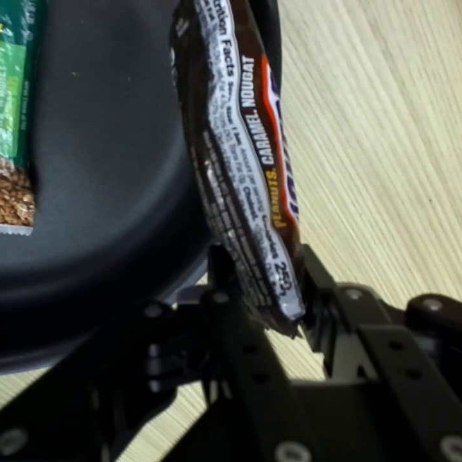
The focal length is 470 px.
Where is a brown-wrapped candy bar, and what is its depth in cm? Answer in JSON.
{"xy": [224, 79], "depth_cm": 13.4}
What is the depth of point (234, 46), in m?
0.133
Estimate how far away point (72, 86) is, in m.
0.242
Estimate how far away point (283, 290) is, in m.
0.141
